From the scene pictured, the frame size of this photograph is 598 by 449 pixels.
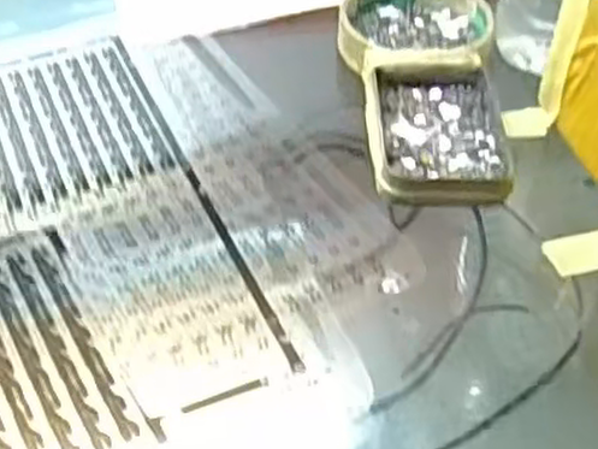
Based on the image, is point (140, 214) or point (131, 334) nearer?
point (131, 334)

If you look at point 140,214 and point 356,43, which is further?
point 356,43

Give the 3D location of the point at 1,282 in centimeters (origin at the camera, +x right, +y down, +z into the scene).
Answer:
(-12.0, 2.3, 34.8)

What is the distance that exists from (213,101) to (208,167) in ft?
0.162

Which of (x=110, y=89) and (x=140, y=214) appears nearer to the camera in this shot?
(x=140, y=214)

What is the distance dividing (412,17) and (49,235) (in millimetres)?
243

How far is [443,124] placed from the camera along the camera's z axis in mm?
430

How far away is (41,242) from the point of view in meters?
0.366

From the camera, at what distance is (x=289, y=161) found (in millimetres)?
411

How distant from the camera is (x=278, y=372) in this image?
0.327m

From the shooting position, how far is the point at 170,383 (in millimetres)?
323

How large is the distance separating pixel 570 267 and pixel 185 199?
166 mm

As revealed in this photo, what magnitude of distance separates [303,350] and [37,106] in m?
0.195

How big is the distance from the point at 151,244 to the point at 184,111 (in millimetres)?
92

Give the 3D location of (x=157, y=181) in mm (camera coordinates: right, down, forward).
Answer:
(-65, -20, 398)

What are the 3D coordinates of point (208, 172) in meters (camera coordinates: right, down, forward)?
(-0.042, -0.024, 0.404)

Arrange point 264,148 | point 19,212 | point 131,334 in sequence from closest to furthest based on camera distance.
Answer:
point 131,334, point 19,212, point 264,148

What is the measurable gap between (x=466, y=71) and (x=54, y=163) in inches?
8.17

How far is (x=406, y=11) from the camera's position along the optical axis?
49.5 centimetres

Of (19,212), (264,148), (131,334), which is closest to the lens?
(131,334)

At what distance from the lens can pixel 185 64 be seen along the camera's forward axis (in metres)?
0.458

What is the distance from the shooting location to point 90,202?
1.260 feet

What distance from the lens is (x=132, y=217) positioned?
0.380 m
